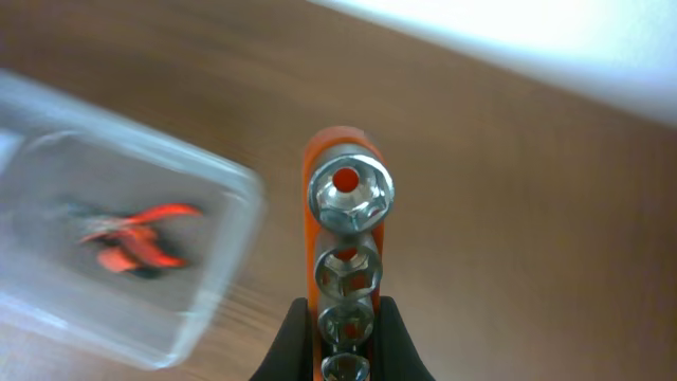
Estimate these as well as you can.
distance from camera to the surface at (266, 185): 41.7 centimetres.
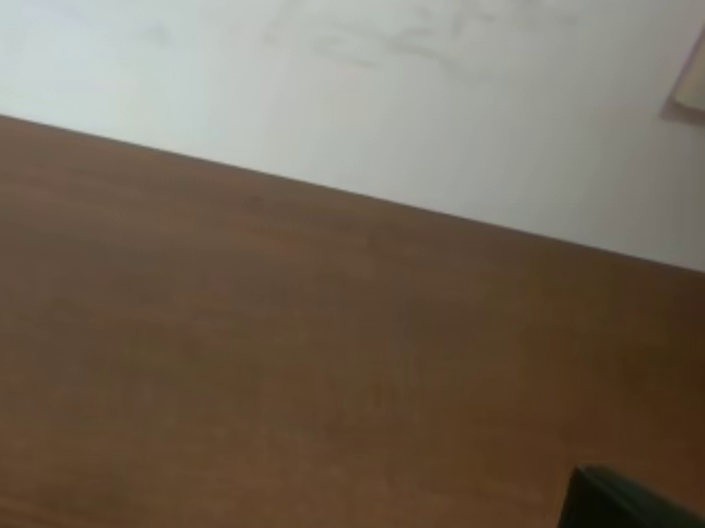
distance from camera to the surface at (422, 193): 65.6 centimetres.
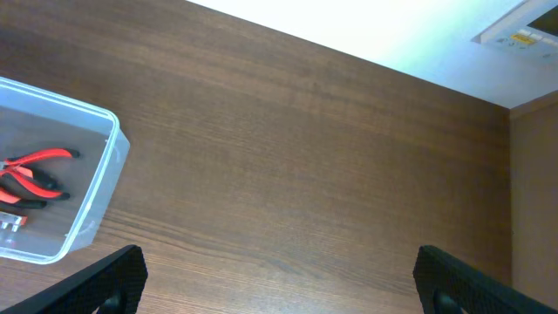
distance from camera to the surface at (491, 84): 56.9 centimetres.
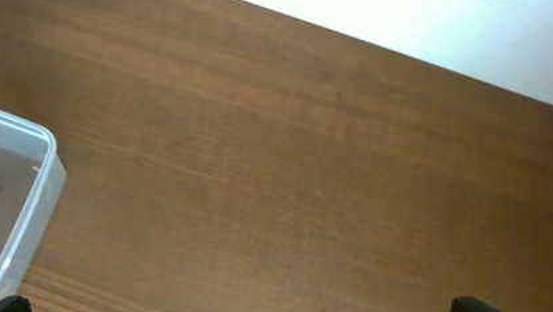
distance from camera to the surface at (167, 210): 46.2 centimetres.
